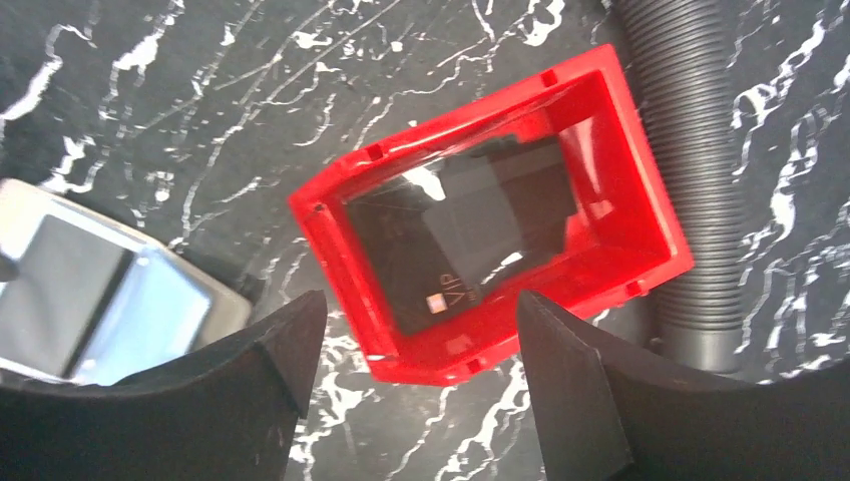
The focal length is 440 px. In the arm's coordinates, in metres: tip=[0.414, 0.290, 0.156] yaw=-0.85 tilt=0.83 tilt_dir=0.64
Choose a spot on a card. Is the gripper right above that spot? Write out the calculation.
Card: at (451, 241)
Spot straight below the gripper: (403, 267)
Gap right in the image: about 0.029 m
Gap up in the image: about 0.015 m
Image right, in the arm's axes = (cos(yaw), sin(yaw)) = (cos(-0.85), sin(-0.85)) = (0.660, -0.751)
Image up, in the arm's axes = (-sin(yaw), cos(yaw)) = (0.751, 0.660)
Move = gap right * image right + gap up * image up = 0.029 * (0.660, -0.751) + 0.015 * (0.751, 0.660) = (0.030, -0.012) m
Target = tip + move = (0.414, 0.290) + (0.030, -0.012) = (0.444, 0.278) m
Distance to move = sqrt(0.030^2 + (-0.012)^2) = 0.032 m
Lined up (within 0.02 m)? 0.032 >= 0.02, so no
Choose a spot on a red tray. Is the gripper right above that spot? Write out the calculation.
Red tray: at (642, 200)
Spot straight below the gripper: (403, 267)
Gap right in the image: about 0.119 m
Gap up in the image: about 0.037 m
Image right, in the arm's axes = (cos(yaw), sin(yaw)) = (cos(-0.85), sin(-0.85)) = (0.660, -0.751)
Image up, in the arm's axes = (-sin(yaw), cos(yaw)) = (0.751, 0.660)
Move = gap right * image right + gap up * image up = 0.119 * (0.660, -0.751) + 0.037 * (0.751, 0.660) = (0.106, -0.065) m
Target = tip + move = (0.414, 0.290) + (0.106, -0.065) = (0.520, 0.225) m
Distance to move = sqrt(0.106^2 + (-0.065)^2) = 0.124 m
Lined up (within 0.02 m)? 0.124 >= 0.02, so no
